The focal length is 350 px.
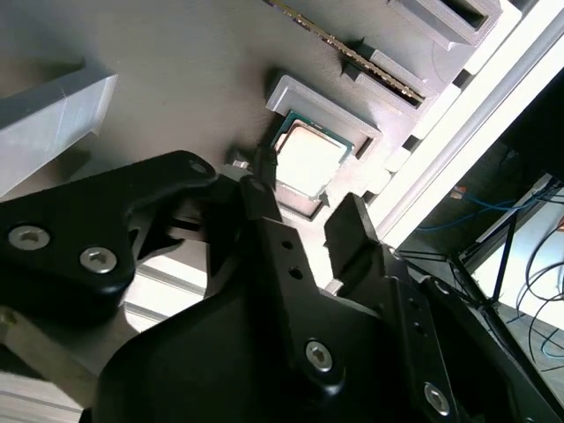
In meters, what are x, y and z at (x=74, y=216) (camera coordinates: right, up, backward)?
(-0.045, -0.002, -0.075)

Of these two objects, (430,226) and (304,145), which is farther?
(430,226)

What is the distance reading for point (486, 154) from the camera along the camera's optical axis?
1.125 m

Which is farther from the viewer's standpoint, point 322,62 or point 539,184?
point 539,184

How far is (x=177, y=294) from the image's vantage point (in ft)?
0.821

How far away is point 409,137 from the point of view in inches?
7.67

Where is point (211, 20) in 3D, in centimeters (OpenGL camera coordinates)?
(-3.1, 8.3, -15.4)

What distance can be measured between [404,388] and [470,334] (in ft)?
0.127

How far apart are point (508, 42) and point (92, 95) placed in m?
0.198

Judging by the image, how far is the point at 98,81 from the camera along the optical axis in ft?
0.505

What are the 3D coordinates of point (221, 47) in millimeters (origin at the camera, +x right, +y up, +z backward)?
(-27, 74, -160)

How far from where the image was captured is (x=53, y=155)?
14.2cm

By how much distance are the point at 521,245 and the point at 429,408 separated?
4.395 ft

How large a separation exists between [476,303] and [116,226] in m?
1.133

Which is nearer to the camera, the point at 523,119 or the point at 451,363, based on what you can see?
the point at 451,363

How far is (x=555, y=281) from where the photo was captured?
125.3 cm

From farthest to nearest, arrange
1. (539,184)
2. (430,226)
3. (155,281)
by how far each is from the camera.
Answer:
(430,226), (539,184), (155,281)

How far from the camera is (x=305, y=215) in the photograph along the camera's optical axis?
0.197 m

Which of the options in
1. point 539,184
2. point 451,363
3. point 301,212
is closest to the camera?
point 451,363

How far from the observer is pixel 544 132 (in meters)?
0.929

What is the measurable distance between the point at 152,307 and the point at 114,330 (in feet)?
0.670

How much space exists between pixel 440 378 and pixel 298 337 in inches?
1.34

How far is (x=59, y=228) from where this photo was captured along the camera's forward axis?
0.071 m
